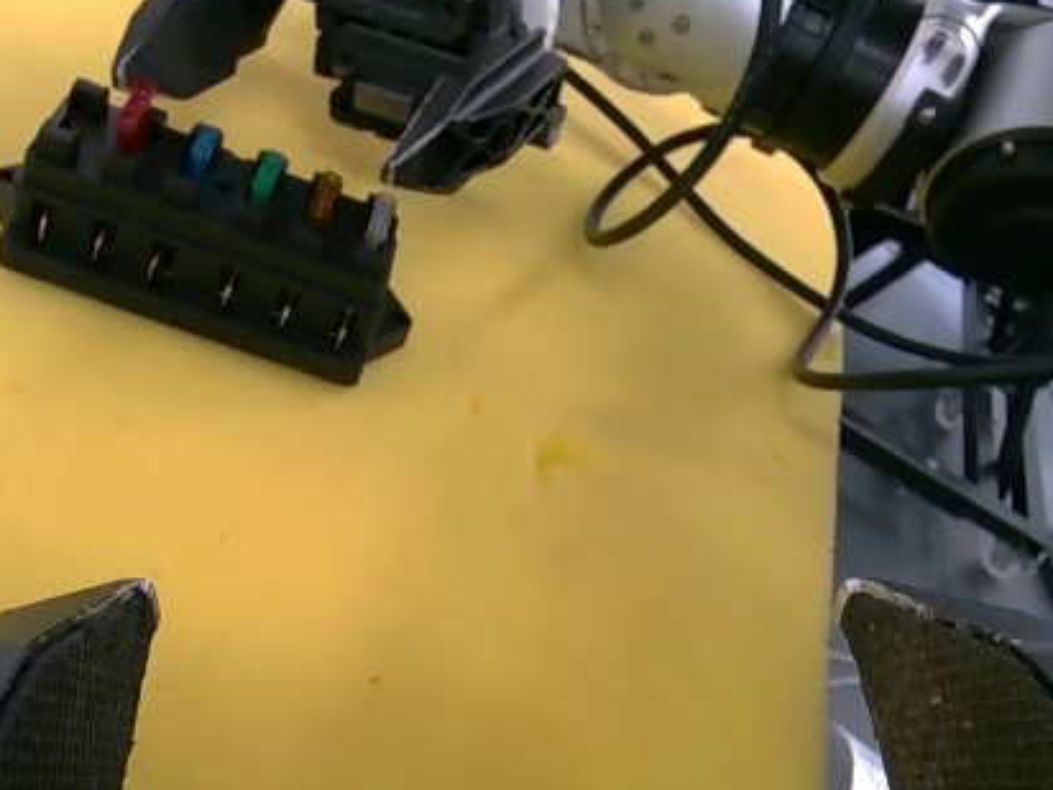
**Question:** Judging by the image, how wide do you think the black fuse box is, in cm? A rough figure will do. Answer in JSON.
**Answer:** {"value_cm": 5}

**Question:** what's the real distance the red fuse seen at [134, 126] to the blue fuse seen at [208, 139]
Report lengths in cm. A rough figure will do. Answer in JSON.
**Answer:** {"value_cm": 2}

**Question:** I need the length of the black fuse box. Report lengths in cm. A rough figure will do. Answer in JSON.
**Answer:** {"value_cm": 9}

